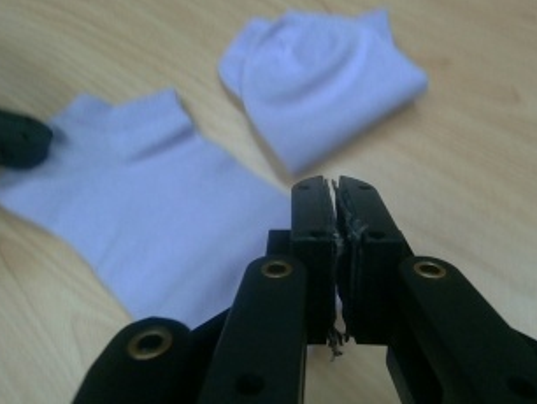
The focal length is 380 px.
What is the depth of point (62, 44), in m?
0.239
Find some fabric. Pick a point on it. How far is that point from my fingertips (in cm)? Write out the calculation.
Where the fingertips would meet: at (322, 222), depth: about 11.2 cm
Fabric: at (162, 211), depth: about 17.8 cm
Forward = object depth - fingertip depth = 17.8 - 11.2 = 6.6 cm
Right of the fingertips: about -7.0 cm
Down from the fingertips: about 0.0 cm
Distance = sqrt(forward^2 + right^2 + down^2) = sqrt(6.6^2 + (-7.0)^2 + 0.0^2) = 9.6 cm
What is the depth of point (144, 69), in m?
0.226
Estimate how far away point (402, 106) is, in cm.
20.5
